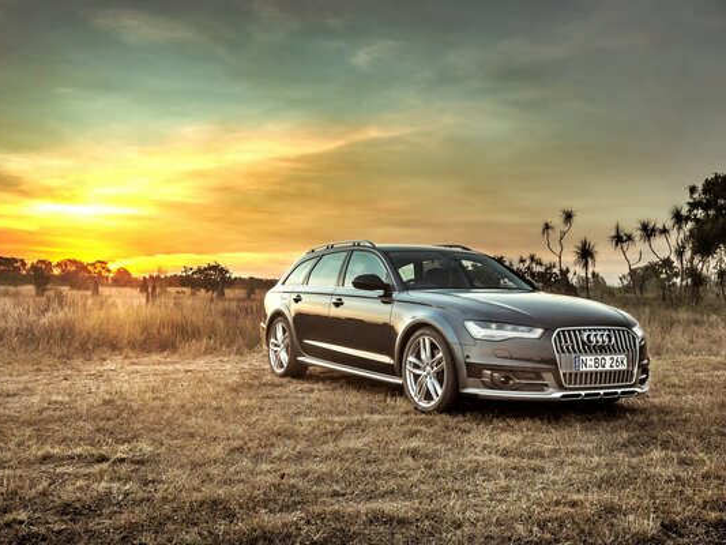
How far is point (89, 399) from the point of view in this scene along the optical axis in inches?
360

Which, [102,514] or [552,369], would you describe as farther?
[552,369]

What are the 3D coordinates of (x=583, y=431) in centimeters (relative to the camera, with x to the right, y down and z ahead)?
(189, 136, 729)

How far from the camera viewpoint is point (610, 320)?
8029mm

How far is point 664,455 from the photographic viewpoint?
621cm

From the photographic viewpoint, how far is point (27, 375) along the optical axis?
11525 millimetres

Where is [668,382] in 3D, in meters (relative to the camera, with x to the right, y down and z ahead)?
(3.88, 1.40, 10.87)

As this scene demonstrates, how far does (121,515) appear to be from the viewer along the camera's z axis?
4664 millimetres

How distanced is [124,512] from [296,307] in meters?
6.07

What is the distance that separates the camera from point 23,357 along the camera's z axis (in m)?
13.4

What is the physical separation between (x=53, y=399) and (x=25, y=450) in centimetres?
279

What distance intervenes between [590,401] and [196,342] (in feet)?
28.2

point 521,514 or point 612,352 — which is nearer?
point 521,514

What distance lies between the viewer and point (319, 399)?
9.13 m

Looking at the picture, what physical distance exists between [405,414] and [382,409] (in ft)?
1.42

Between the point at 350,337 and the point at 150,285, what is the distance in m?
25.4

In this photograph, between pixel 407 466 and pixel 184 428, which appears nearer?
pixel 407 466

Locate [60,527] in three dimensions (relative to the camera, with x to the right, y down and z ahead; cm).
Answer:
(-160, 135, 448)

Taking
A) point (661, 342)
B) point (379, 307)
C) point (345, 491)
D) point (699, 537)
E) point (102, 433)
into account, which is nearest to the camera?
point (699, 537)

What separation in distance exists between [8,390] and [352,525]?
22.6 feet

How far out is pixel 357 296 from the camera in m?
9.43

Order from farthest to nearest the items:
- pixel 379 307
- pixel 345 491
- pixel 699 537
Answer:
pixel 379 307 > pixel 345 491 > pixel 699 537

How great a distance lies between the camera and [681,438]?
6.89m
